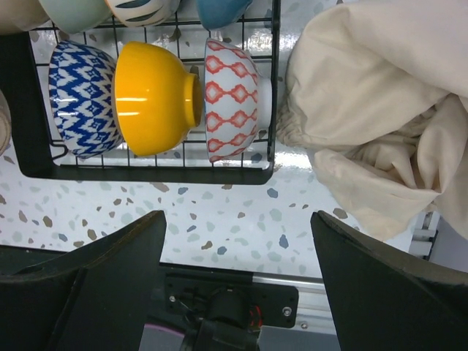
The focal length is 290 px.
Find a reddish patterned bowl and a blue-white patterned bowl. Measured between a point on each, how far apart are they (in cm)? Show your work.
Reddish patterned bowl: at (238, 93), depth ≈ 23.2 cm
Blue-white patterned bowl: at (82, 69), depth ≈ 24.8 cm
Offset across the image ≈ 13.8 cm
Depth offset = 24.8 − 23.2 = 1.6 cm
Total distance = √(offset across the image² + depth offset²) = √(13.8² + 1.6²) = 13.9 cm
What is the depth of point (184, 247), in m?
0.418
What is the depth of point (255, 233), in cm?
39.8
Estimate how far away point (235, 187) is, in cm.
38.0
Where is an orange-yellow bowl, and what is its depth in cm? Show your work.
Position in the image: (158, 95)
Opposite edges: (158, 47), (158, 153)
Apparent size = 153 − 47 = 106 px
True size ≈ 9.7 cm
Depth = focal length × true size ÷ apparent size = 290 × 9.7 ÷ 106 = 26.5 cm
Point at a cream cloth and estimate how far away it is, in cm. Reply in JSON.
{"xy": [377, 74], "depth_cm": 26.0}
